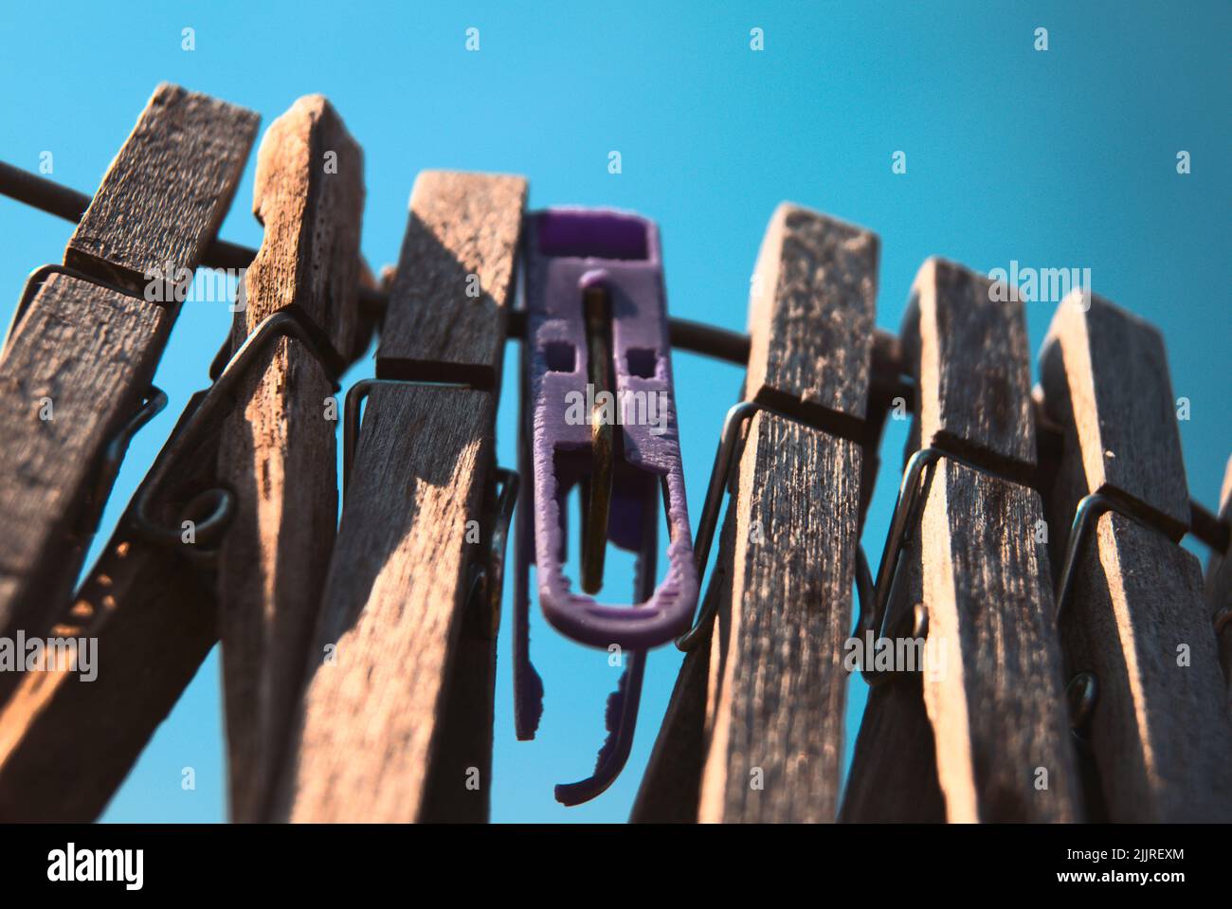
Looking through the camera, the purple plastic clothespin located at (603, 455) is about 15.9 cm away.
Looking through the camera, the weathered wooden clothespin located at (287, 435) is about 15.1 cm away.
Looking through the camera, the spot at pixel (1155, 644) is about 16.0 cm away.
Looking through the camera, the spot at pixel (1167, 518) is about 17.3 cm away.
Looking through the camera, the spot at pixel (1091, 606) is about 16.5 cm away.
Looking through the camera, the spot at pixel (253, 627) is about 13.9 cm away.
